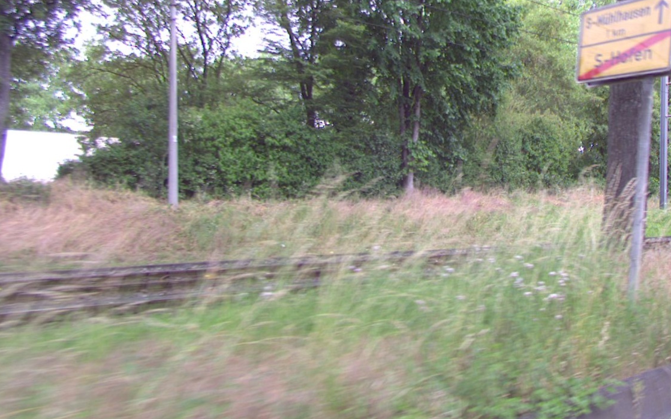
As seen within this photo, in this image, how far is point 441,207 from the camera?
64.8ft

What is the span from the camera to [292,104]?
18635 millimetres

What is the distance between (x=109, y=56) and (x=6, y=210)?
835cm

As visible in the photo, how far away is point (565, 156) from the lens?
87.9 ft

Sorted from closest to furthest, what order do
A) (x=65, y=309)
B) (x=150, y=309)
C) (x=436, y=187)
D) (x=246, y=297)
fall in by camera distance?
1. (x=65, y=309)
2. (x=150, y=309)
3. (x=246, y=297)
4. (x=436, y=187)

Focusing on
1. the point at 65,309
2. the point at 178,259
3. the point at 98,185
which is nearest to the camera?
the point at 65,309

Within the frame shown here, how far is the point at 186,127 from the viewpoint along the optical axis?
57.8 ft

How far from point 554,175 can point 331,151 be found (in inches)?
498

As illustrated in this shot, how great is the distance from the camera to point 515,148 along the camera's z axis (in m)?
24.9

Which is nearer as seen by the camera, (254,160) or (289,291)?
(289,291)

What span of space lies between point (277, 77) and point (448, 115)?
5.89 m

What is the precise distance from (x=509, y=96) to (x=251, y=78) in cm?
1082

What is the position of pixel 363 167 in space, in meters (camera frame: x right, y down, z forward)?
(0.97, -1.36, 19.96)

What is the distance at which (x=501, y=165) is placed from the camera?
2461 cm

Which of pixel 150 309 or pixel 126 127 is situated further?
pixel 126 127

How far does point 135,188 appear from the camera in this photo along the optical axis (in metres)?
16.8

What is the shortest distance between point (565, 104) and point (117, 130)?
815 inches

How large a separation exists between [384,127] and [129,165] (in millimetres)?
8327

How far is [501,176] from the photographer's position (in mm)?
24206

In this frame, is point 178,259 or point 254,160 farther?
point 254,160

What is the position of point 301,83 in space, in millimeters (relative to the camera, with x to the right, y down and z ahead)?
(-1089, -4127, 20469)

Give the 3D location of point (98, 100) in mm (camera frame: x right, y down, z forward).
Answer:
(-8099, -3658, 22030)

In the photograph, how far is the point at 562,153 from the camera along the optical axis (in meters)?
26.5
